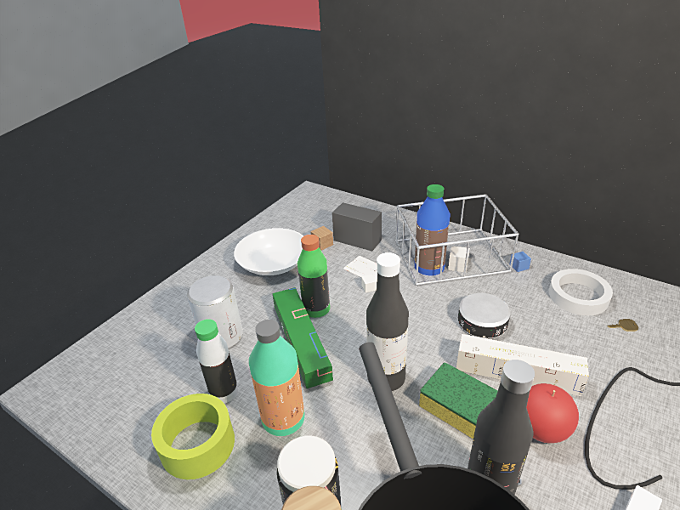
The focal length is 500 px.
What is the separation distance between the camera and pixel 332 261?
3.416 feet

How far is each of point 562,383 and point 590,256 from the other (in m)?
0.490

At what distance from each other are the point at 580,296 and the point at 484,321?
224mm

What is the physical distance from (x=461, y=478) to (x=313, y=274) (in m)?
0.407

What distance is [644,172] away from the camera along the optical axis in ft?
3.206

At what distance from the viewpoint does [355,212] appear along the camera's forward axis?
1054 millimetres

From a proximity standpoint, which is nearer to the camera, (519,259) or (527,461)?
(527,461)

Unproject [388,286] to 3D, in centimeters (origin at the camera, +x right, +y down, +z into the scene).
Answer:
(6.5, 4.1, 66.3)

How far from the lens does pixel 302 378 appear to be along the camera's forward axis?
0.796 metres

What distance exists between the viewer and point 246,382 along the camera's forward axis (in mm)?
794

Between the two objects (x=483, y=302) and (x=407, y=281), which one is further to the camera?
(x=407, y=281)

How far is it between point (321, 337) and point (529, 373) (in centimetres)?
43.1

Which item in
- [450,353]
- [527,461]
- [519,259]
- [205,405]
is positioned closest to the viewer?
[527,461]

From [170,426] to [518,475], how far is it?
1.511 feet

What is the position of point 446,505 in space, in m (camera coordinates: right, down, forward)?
(0.125, 0.292, 0.586)

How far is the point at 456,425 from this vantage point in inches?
27.74

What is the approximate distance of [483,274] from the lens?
3.205 feet

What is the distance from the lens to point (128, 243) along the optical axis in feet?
7.927

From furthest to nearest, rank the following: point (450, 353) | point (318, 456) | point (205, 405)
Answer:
1. point (450, 353)
2. point (205, 405)
3. point (318, 456)

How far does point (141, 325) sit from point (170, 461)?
0.328 meters

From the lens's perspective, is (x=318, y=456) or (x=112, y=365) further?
(x=112, y=365)

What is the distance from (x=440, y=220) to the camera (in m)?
0.916

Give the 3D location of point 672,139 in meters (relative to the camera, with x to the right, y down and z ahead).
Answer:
(0.612, -0.212, 0.922)
